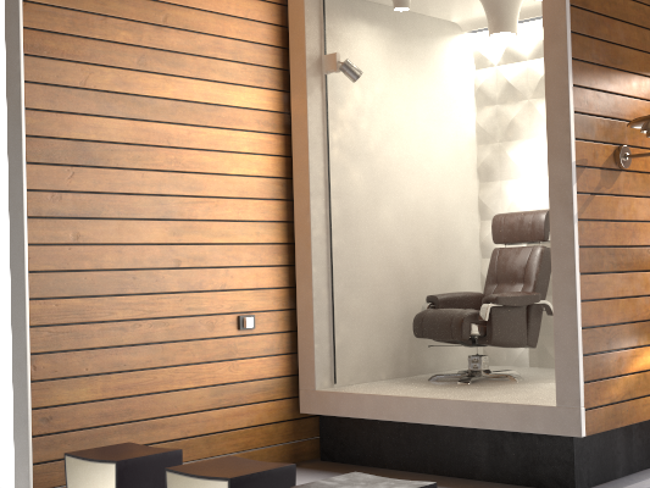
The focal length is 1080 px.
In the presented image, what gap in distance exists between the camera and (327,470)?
644cm

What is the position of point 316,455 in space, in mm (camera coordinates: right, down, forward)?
(-49, 1315, 6760)

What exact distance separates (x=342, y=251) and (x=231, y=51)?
54.4 inches

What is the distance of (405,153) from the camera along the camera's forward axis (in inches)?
283

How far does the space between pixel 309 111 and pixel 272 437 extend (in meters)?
1.97

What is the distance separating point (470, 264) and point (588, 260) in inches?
92.4

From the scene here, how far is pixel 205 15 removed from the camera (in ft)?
20.6

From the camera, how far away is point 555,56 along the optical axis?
17.4ft

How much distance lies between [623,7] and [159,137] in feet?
8.58

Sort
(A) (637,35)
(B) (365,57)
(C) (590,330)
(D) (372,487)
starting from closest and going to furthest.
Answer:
(D) (372,487) < (C) (590,330) < (A) (637,35) < (B) (365,57)

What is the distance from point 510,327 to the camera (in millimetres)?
6497

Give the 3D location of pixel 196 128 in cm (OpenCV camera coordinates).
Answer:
(-72, -65, 622)

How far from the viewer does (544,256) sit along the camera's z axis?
675cm

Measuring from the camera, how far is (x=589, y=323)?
208 inches

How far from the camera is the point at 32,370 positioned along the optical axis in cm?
546

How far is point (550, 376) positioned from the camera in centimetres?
674

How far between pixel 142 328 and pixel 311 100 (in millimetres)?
1739

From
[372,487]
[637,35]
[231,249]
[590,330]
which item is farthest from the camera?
[231,249]

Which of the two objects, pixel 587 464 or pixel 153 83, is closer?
pixel 587 464

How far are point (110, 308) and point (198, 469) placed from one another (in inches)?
60.6

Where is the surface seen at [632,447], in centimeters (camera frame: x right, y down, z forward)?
(170, 113, 585)

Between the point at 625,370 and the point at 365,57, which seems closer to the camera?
the point at 625,370

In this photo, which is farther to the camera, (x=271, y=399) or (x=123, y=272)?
(x=271, y=399)
